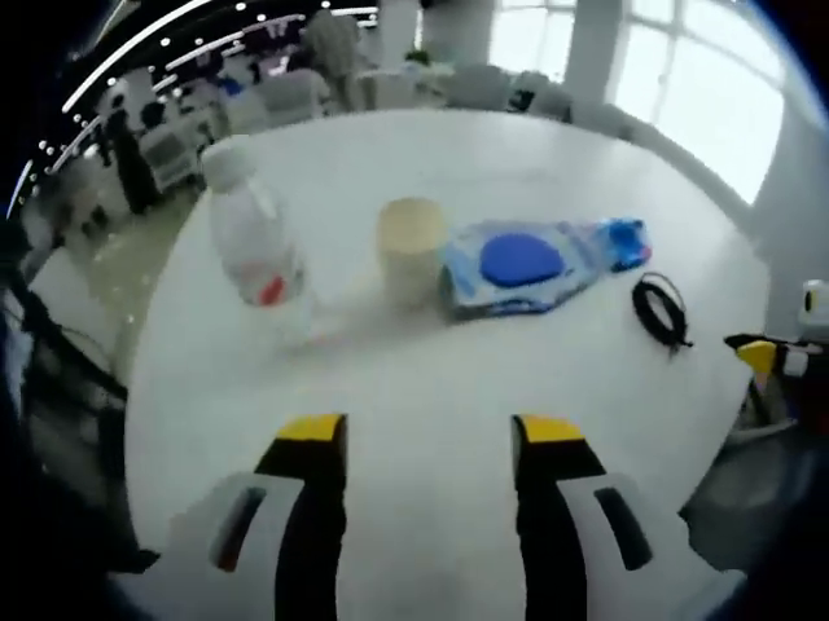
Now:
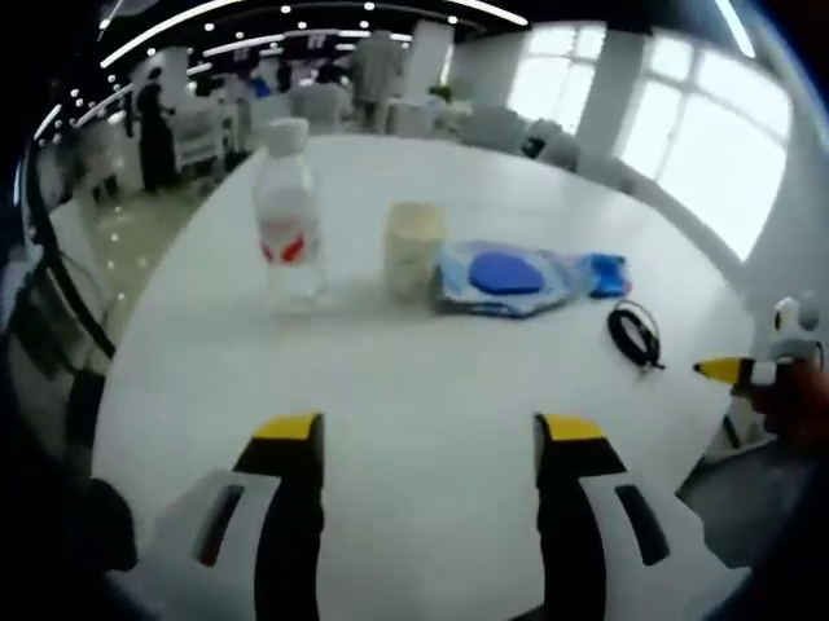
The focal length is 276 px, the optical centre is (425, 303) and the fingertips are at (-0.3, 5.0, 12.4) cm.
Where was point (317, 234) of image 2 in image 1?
[297, 266]
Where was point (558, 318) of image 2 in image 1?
[581, 303]
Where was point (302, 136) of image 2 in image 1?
[247, 160]
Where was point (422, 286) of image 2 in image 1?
[432, 292]
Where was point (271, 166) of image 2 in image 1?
[224, 203]
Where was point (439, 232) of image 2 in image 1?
[438, 232]
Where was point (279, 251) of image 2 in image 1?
[256, 296]
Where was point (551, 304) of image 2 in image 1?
[572, 290]
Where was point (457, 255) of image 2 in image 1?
[465, 244]
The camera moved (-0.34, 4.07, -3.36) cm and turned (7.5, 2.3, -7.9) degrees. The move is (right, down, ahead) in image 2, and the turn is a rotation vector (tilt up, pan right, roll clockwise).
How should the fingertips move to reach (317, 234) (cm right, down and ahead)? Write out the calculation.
Same point in image 1: (297, 266)
Lens distortion: small
Corrected for the turn = (297, 266) rotated by (-7.5, -2.3, 7.9) degrees = (289, 284)
Disparity in y = 284 - 234 = 50 px
Pixels from centre = 284 - 303 = -19 px
Depth = (focal length × move down - pixels from centre × move ahead) / disparity = (276 × 4.07 - (-19) × (-3.36)) / 50 = (1123.32 - 63.84) / 50 = 1059.48 / 50 = 21.2 cm
Right of the camera ≈ -8.9 cm
Down from the camera ≈ -5.7 cm
Offset = (right, down, depth) - fingertips = (-8.9, -5.7, 21.2) - (-0.3, 5.0, 12.4) = (-8.6, -10.7, 8.8) cm
Is that point where the fingertips would close? no
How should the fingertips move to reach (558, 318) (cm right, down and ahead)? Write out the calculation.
Same point in image 1: (581, 303)
Lens distortion: large, but it has little effect on this depth
Corrected for the turn = (581, 303) rotated by (-7.5, -2.3, 7.9) degrees = (565, 359)
Disparity in y = 359 - 318 = 41 px
Pixels from centre = 359 - 303 = 56 px
Depth = (focal length × move down - pixels from centre × move ahead) / disparity = (276 × 4.07 - 56 × (-3.36)) / 41 = (1123.32 - (-188.16)) / 41 = 1311.48 / 41 = 32.0 cm
Right of the camera ≈ 16.9 cm
Down from the camera ≈ 1.9 cm
Offset = (right, down, depth) - fingertips = (16.9, 1.9, 32.0) - (-0.3, 5.0, 12.4) = (17.2, -3.1, 19.6) cm
Is that point where the fingertips would close? no
